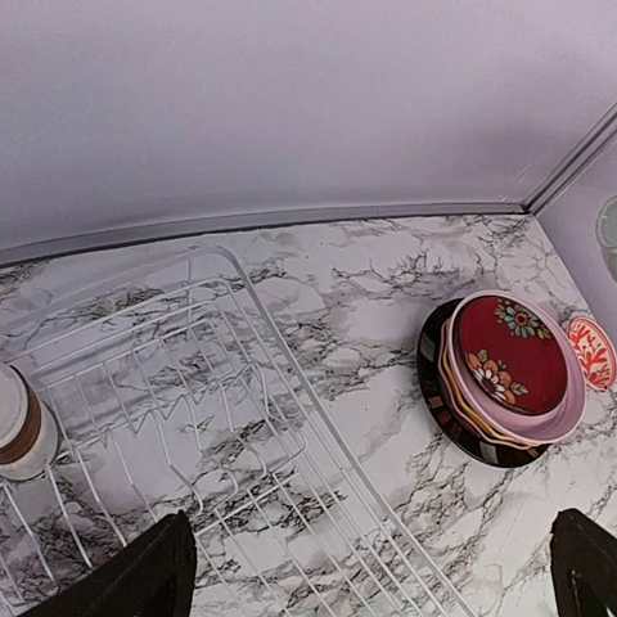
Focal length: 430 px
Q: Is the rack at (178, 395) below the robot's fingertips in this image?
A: no
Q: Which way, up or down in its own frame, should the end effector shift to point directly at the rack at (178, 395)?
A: down
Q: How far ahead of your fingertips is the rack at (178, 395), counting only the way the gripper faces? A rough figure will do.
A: 250 mm
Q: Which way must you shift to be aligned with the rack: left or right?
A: left
